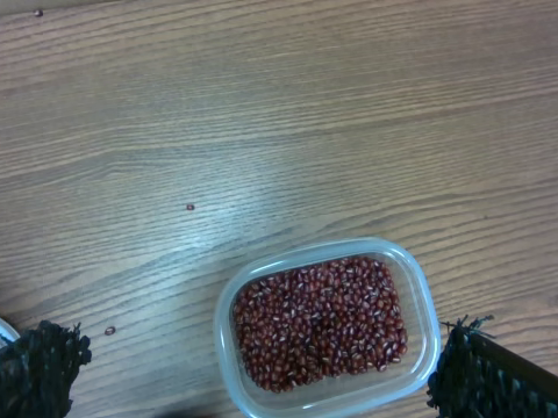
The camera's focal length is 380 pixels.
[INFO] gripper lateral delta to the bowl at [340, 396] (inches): right: 2.2
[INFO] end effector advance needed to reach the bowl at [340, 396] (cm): 12.0
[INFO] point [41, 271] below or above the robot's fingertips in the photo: above
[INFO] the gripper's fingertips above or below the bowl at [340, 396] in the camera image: above
